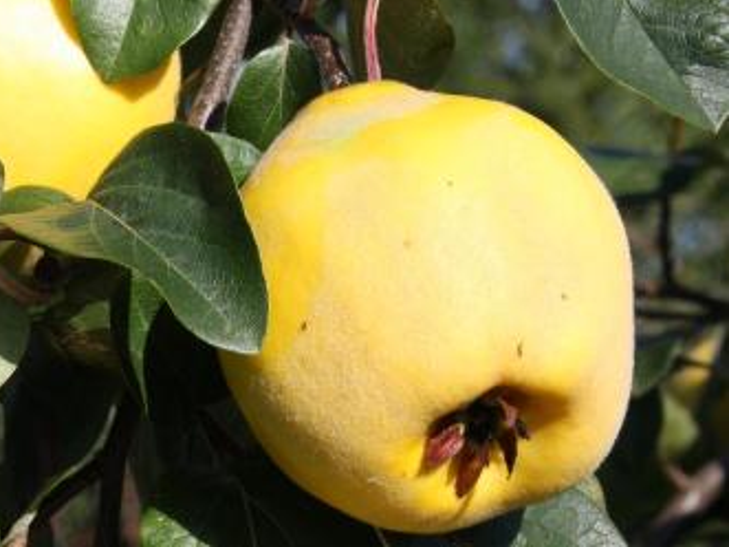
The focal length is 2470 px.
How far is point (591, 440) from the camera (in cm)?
48.6
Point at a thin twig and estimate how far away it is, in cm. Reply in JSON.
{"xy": [291, 7], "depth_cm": 58.5}
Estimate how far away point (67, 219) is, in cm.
49.1
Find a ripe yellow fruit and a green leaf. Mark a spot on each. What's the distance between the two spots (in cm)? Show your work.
Ripe yellow fruit: at (432, 307), depth ≈ 45.7 cm
Green leaf: at (170, 232), depth ≈ 48.8 cm
Gap across the image ≈ 5.0 cm
Depth gap = 48.8 - 45.7 = 3.1 cm
Straight-line distance = √(gap across the image² + depth gap²) = √(5.0² + 3.1²) = 5.9 cm
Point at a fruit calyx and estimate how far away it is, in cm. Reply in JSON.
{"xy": [476, 437], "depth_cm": 48.1}
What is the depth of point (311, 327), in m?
0.467
